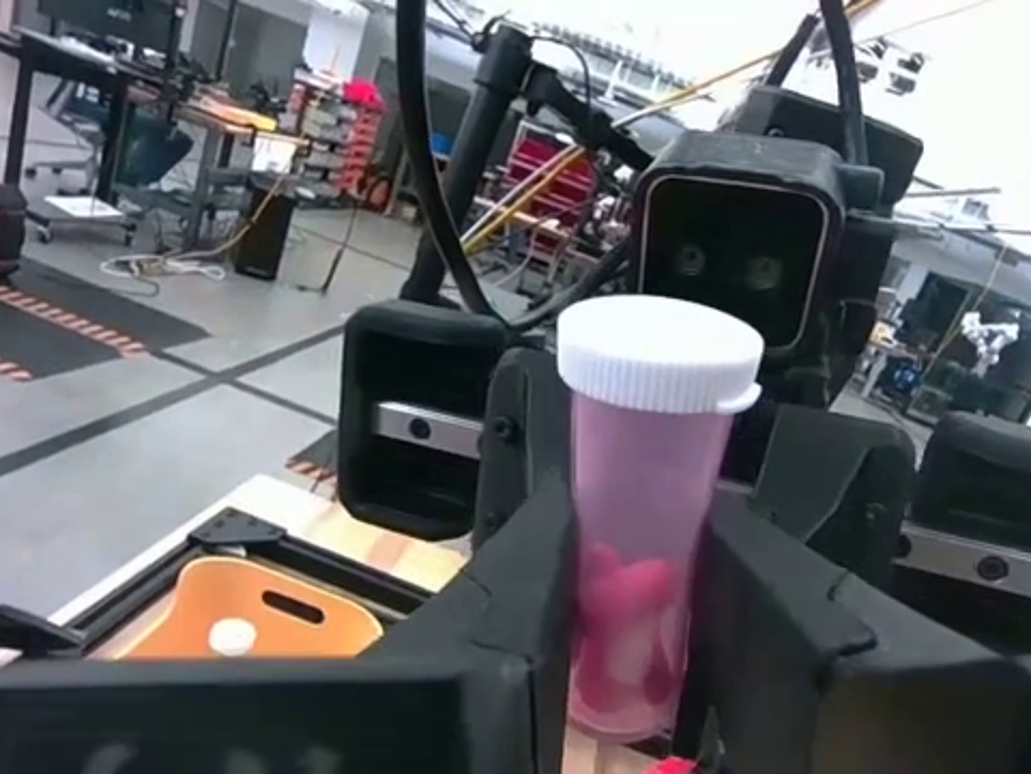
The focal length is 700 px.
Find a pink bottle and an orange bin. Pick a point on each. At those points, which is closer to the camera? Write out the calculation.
Pink bottle: pixel (660, 355), depth ≈ 7.8 cm
Orange bin: pixel (250, 611), depth ≈ 48.6 cm
Comparison: 7.8 < 48.6
Answer: pink bottle
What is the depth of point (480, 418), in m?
0.189
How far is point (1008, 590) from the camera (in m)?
0.153
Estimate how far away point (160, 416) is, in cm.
237.7
